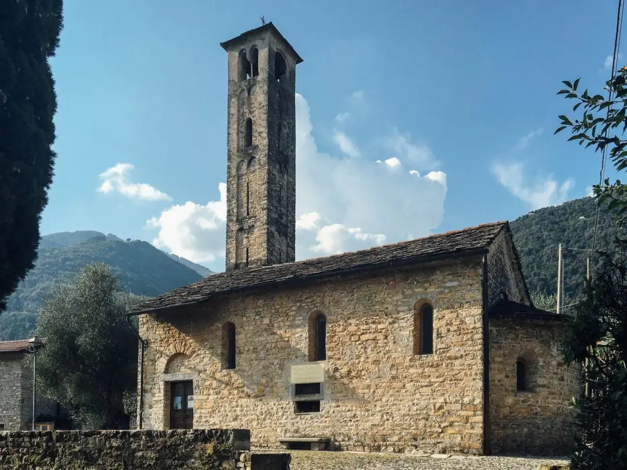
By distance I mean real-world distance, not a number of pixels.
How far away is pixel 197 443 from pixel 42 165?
24.5 ft

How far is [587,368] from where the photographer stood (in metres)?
5.95

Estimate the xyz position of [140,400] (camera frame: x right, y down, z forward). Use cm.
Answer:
(-553, 528, 1892)

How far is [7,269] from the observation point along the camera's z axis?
40.8 feet

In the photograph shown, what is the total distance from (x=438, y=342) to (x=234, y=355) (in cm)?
650

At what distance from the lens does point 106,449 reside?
31.6ft

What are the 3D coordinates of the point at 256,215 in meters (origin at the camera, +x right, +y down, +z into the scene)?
(-2.21, -0.74, 23.00)

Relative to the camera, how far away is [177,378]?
60.3 feet

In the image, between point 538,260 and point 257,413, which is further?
point 538,260

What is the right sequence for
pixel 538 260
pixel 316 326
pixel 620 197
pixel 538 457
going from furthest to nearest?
pixel 538 260 → pixel 316 326 → pixel 538 457 → pixel 620 197

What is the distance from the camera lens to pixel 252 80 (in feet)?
81.0

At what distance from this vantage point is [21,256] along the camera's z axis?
12.6 metres

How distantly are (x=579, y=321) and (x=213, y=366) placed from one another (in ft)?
43.9

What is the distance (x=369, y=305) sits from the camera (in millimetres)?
15328

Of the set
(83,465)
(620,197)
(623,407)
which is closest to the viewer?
(623,407)

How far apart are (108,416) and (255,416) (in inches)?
536

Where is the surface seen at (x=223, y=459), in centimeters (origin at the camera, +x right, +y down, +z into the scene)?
(-130, 324, 855)

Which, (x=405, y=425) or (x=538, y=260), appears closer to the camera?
(x=405, y=425)

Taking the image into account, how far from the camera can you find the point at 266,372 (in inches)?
653

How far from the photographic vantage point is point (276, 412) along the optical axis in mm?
16219

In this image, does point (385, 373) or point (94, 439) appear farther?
point (385, 373)

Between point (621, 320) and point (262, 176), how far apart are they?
1852cm

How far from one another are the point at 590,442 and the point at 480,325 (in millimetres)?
7894
